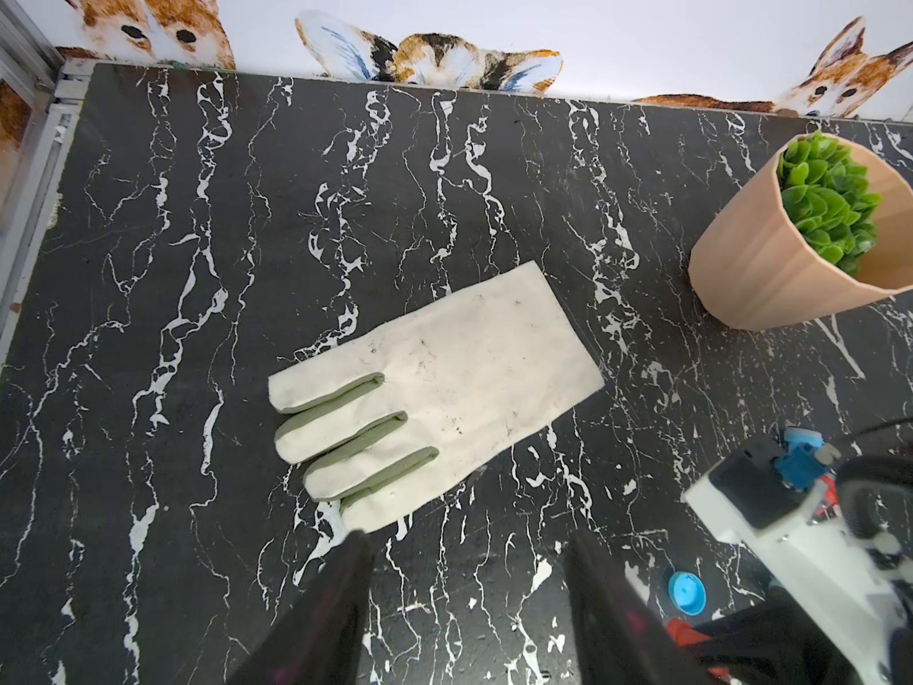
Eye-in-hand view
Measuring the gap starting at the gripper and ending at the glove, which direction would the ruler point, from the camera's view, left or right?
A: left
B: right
A: left
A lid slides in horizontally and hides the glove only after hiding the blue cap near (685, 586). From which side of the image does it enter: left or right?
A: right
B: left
A: right
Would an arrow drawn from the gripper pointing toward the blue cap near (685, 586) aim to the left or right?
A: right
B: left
A: right
